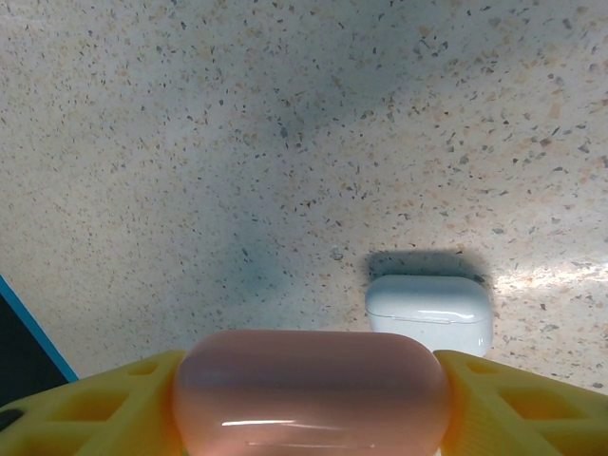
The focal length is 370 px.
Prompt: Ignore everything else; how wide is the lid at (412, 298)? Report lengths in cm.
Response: Looks like 2.1 cm.

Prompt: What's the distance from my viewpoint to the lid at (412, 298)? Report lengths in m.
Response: Its depth is about 0.173 m.

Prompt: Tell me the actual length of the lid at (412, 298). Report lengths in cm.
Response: Maybe 5.7 cm.

